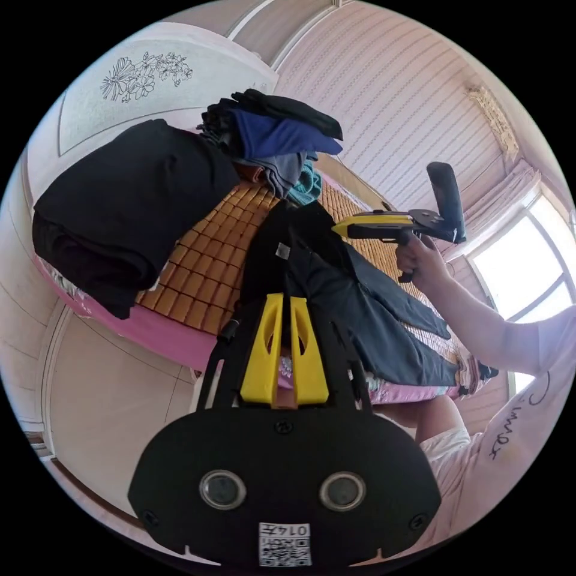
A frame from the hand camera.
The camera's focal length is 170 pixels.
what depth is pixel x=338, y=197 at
27.3 inches.

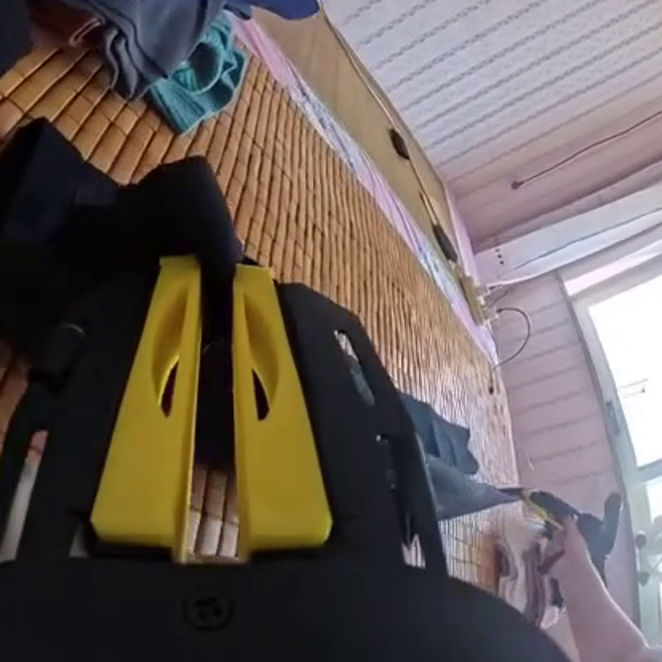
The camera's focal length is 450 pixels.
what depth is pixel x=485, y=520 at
42.1 inches.

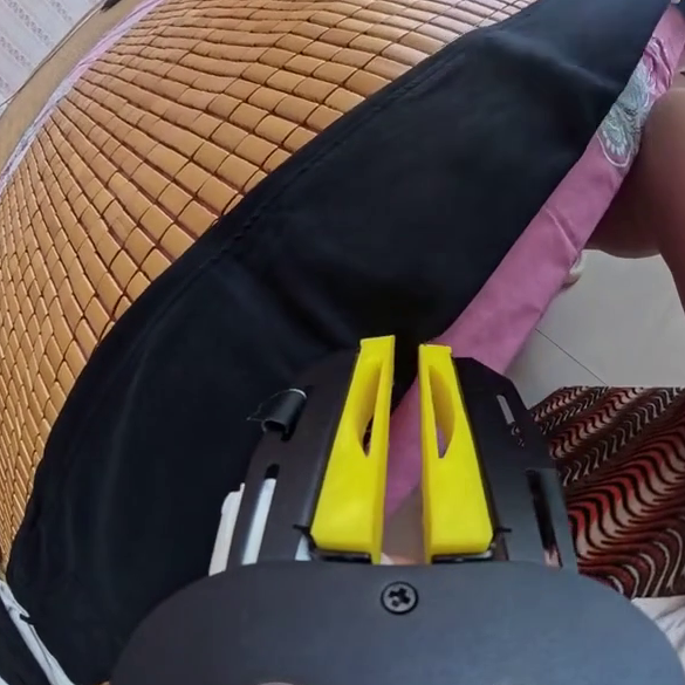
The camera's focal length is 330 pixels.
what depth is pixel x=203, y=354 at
7.0 inches.

